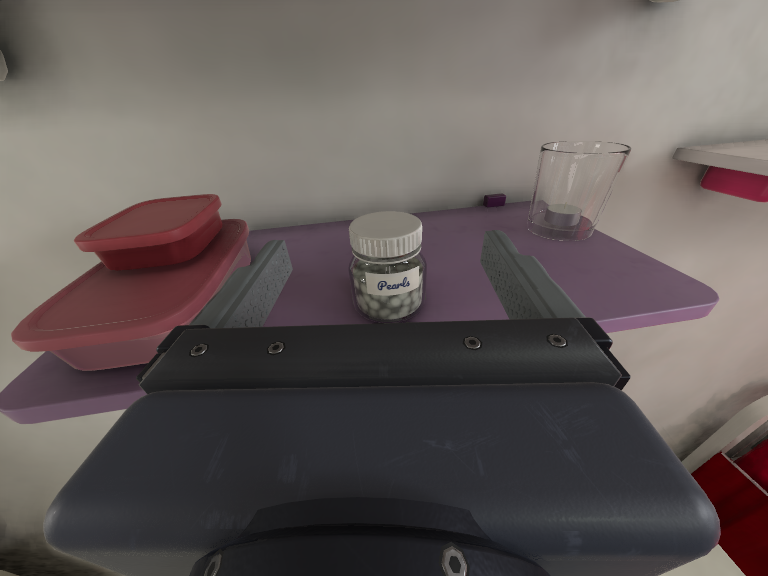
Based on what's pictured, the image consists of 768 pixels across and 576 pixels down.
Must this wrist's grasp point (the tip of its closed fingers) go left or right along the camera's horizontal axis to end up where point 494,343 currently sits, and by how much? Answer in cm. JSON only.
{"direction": "right", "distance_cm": 2.8}

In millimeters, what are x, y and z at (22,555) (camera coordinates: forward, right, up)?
(827, -1060, -784)

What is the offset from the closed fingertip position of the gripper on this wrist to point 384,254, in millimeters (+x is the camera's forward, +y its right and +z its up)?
(27, 0, 1)

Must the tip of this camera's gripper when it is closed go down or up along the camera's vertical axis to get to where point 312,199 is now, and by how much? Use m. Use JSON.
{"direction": "up", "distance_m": 0.101}

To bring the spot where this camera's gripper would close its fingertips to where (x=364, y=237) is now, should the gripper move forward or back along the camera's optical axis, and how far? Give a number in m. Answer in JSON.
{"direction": "forward", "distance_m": 0.024}

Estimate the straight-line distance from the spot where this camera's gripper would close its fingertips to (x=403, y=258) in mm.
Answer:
35

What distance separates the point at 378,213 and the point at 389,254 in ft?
0.160

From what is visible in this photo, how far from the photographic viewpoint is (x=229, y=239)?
0.278 meters

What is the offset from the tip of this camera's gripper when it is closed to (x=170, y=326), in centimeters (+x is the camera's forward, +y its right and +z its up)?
(1.7, -13.6, -4.6)

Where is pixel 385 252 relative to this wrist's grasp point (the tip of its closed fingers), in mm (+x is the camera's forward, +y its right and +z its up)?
(26, 1, 2)

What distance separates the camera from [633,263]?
0.274 meters

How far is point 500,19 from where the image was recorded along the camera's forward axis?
1.029 feet

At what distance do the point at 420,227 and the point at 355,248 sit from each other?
4.8 cm

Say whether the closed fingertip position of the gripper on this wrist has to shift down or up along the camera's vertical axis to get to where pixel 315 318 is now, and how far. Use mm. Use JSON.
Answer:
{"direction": "down", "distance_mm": 46}

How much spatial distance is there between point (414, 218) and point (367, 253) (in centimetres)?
4.7

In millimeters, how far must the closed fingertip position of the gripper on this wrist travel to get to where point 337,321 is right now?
89

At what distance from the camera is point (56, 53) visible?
27.7 cm

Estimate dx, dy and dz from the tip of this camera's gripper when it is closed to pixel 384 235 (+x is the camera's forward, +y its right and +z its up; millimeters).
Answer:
(24, 0, 13)

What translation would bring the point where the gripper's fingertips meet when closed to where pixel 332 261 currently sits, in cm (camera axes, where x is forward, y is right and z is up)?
(14.8, -5.7, 0.8)

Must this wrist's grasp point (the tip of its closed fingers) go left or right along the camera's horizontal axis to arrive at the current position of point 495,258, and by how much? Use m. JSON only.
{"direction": "right", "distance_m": 0.055}
